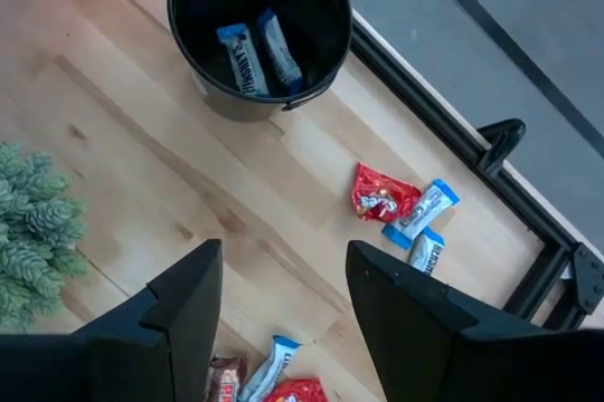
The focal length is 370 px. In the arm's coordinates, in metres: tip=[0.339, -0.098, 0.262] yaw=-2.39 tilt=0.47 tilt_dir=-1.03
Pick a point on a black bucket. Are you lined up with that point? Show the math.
Black bucket: at (314, 20)
Spot straight below the gripper: (242, 241)
Offset right in the image ≈ 0.063 m
Offset up in the image ≈ 0.211 m
Image right, in the arm's axes = (cos(yaw), sin(yaw)) = (cos(-2.39), sin(-2.39)) = (-0.731, -0.683)
Image up, in the arm's axes = (-sin(yaw), cos(yaw)) = (0.683, -0.731)
Move = offset right × image right + offset up × image up = 0.063 × (-0.731, -0.683) + 0.211 × (0.683, -0.731) = (0.098, -0.197) m
Goal = tip + move = (0.339, -0.098) + (0.098, -0.197) = (0.437, -0.295) m
Length of the move = √(0.098² + (-0.197)²) = 0.220 m
Lined up (within 0.02 m)? 0.220 ≥ 0.02, so no
